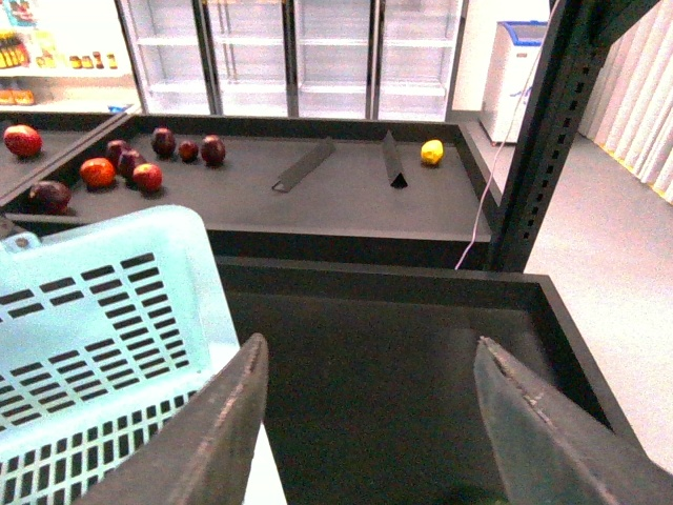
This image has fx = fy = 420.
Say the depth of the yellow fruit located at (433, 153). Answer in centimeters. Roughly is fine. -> 133 cm.
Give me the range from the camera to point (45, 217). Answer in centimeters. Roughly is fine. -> 94 cm.
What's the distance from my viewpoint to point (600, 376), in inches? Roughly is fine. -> 24 in.
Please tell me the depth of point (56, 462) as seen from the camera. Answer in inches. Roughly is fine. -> 15 in.
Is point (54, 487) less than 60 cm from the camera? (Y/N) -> Y.
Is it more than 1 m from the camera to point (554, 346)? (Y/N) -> N.
